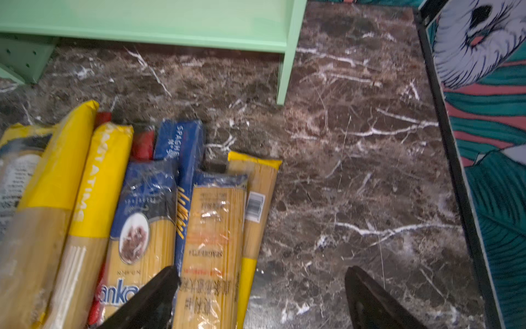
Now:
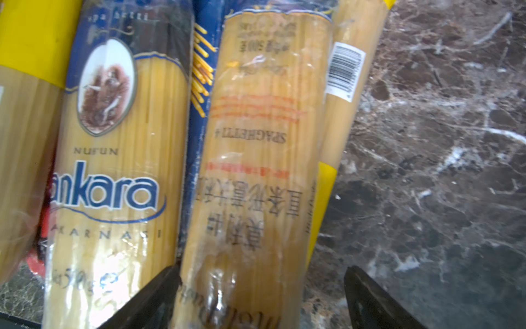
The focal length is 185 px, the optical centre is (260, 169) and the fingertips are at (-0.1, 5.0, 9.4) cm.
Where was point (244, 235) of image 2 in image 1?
[203, 307]
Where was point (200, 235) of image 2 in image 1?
[181, 310]
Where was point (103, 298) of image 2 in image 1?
out of view
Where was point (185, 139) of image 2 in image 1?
[173, 254]
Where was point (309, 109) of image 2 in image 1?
[233, 236]
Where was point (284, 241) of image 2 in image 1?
[222, 308]
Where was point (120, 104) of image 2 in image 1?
[142, 247]
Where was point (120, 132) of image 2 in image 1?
[141, 261]
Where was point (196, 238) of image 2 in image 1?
[179, 312]
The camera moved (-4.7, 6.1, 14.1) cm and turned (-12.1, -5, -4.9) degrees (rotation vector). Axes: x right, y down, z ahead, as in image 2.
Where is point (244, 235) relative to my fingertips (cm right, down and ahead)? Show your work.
Same point in image 1: (203, 307)
Lens distortion: small
With the camera's turn undone = (203, 307) rotated by (12.1, 5, 4.9) degrees = (217, 248)
Parallax in x = 217 - 244 = -27 px
Pixels from centre = 217 - 260 = -43 px
Depth = (focal length · move right - pixels from centre · move ahead) / parallax = (185 · (-4.7) - (-43) · 14.1) / (-27) = (-869.5 - (-606.3)) / (-27) = -263.2 / (-27) = 9.7 cm
Right of the camera ≈ -0.8 cm
Down from the camera ≈ 3.2 cm
From the fingertips = (right, down, depth) - fingertips = (-0.8, 3.2, 9.7) - (-0.1, 5.0, 9.4) = (-0.7, -1.8, 0.3) cm
Between the fingers? maybe
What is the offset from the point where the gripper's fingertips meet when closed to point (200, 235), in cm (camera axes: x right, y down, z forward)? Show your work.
Same point in image 1: (181, 310)
Lens distortion: small, but non-square pixels can throw off triangulation
Estimated depth ≈ 10.5 cm
Right of the camera ≈ -3.4 cm
Down from the camera ≈ 3.5 cm
From the fingertips = (right, down, depth) - fingertips = (-3.4, 3.5, 10.5) - (-0.1, 5.0, 9.4) = (-3.3, -1.5, 1.1) cm
Between the fingers? no
